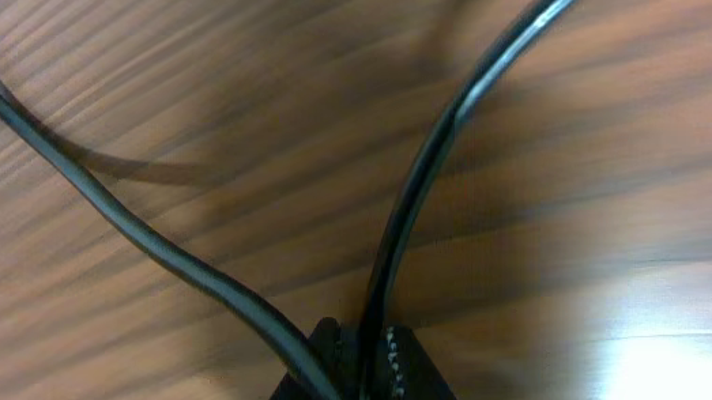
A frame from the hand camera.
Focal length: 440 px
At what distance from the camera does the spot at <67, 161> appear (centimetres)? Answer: 11.7 centimetres
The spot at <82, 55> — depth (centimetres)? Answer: 11.3 centimetres
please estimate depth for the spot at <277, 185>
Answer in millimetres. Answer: 101 millimetres
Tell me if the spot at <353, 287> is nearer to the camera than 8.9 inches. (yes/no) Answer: yes
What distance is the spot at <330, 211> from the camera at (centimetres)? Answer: 9.8 centimetres
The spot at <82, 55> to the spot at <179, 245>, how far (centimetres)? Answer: 5.5 centimetres
